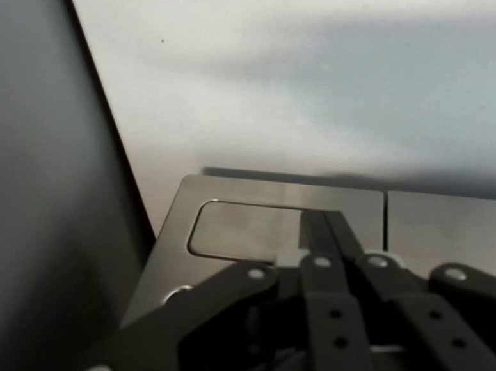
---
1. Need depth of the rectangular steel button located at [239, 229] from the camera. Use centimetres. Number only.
20.5
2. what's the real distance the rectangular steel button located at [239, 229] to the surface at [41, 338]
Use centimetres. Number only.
11.4
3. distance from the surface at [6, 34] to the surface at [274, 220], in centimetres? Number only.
13.2
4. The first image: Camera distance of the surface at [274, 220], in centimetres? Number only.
20.8
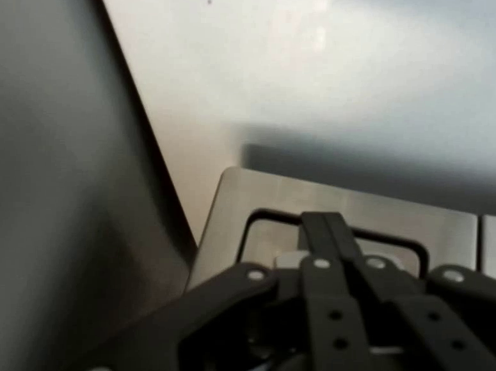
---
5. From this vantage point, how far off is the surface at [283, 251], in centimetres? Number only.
16.6
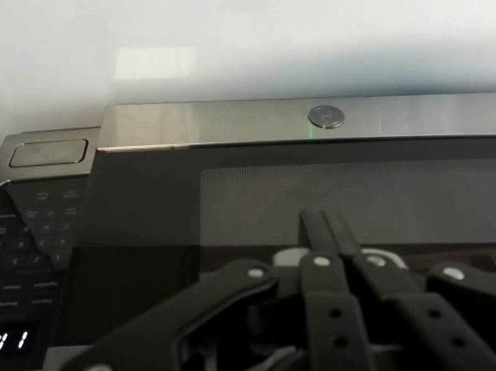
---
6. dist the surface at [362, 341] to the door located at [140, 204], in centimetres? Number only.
28.2
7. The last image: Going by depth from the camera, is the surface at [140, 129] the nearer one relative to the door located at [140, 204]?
No
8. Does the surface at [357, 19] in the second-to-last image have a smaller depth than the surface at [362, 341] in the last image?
No
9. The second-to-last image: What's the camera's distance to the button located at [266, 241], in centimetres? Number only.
16.8
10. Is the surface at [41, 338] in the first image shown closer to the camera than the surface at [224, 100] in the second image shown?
No
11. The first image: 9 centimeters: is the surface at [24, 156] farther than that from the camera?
Yes
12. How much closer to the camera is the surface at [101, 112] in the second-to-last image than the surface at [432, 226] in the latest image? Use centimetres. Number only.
14.9
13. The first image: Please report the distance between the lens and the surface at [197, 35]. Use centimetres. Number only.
20.1
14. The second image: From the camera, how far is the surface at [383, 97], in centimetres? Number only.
16.1
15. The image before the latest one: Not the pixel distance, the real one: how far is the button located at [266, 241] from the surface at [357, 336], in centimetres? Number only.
7.9
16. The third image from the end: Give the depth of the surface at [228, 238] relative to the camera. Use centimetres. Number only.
20.1
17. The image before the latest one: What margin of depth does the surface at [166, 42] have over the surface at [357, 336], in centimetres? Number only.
7.2
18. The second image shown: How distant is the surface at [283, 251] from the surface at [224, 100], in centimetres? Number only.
6.3
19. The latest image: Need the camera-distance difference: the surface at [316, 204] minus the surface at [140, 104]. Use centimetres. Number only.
-9.2
